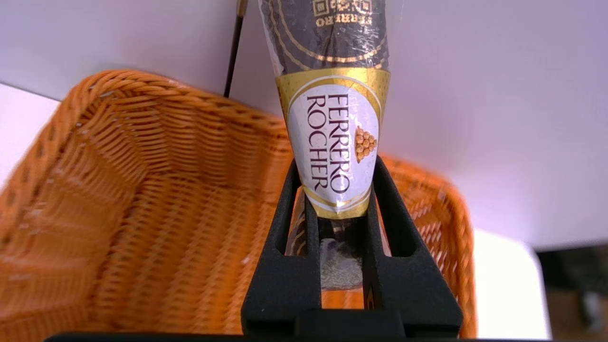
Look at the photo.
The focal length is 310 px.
Pixel <418, 148> sits 25cm from the camera.
Pixel <363, 108> lies at roughly 8cm from the camera.
Of pixel <24, 143> and pixel <530, 318>, the one nearer the lens is pixel <24, 143>.
Ranking pixel <37, 109> and pixel <399, 35> by depth, the farther comes out as pixel <37, 109>.
The distance separating pixel <37, 109> and pixel <399, 35> is roughly 29cm.
The depth of pixel <447, 119> is 21cm.
The estimated distance from pixel <24, 143> to pixel <363, 108> is 29cm.
